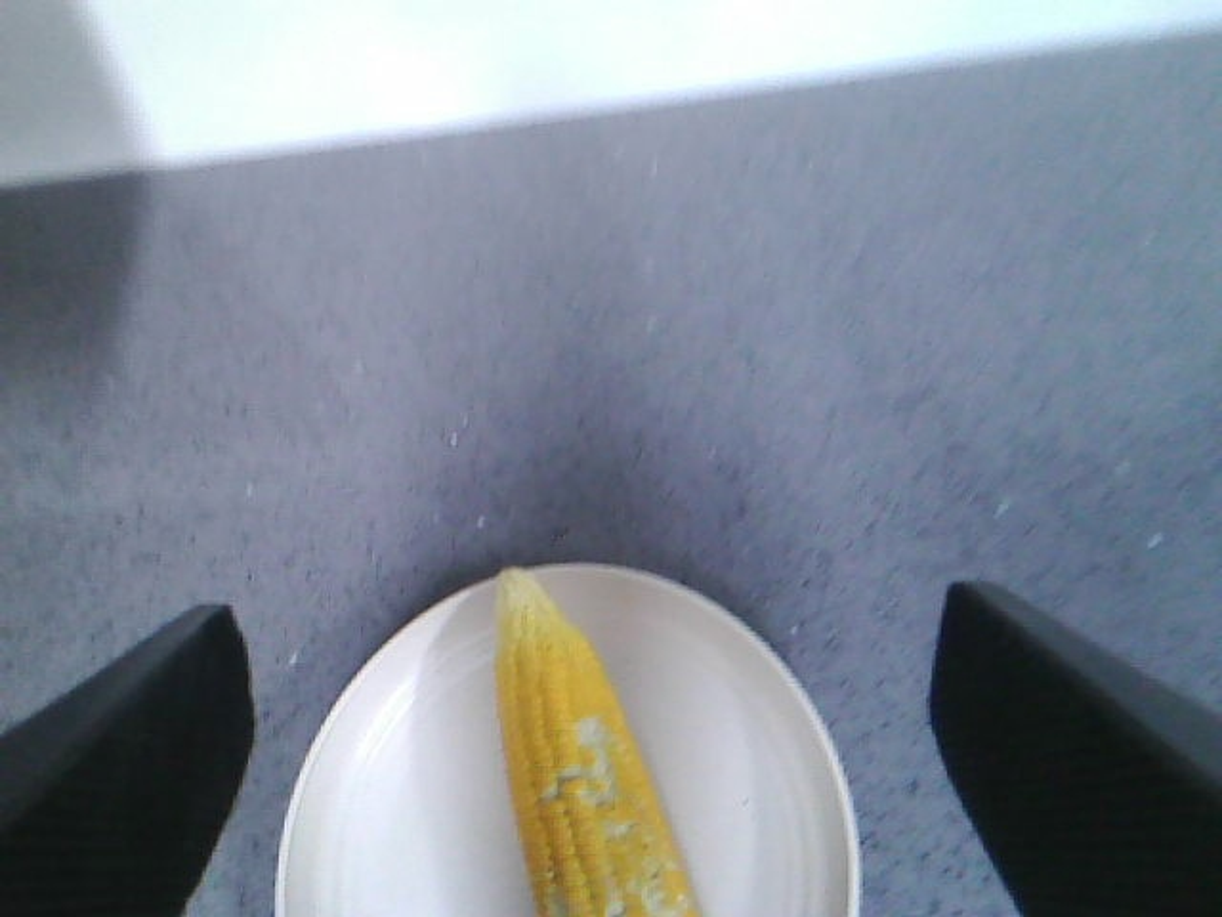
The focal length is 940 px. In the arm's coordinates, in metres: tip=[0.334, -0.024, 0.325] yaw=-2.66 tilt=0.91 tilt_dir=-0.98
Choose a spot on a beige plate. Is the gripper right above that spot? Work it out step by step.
Beige plate: at (764, 767)
Spot straight below the gripper: (664, 835)
Error right in the picture ≈ 0.036 m
Error up in the picture ≈ 0.028 m
Picture right, in the arm's axes = (cos(yaw), sin(yaw)) = (cos(-2.66), sin(-2.66)) = (-0.886, -0.463)
Picture up, in the arm's axes = (-sin(yaw), cos(yaw)) = (0.463, -0.886)
Move = error right * picture right + error up * picture up = 0.036 * (-0.886, -0.463) + 0.028 * (0.463, -0.886) = (-0.019, -0.041) m
Target = tip + move = (0.334, -0.024) + (-0.019, -0.041) = (0.315, -0.065) m
Distance to move = sqrt((-0.019)^2 + (-0.041)^2) = 0.045 m
Lined up (within 0.02 m)? 0.045 >= 0.02, so no
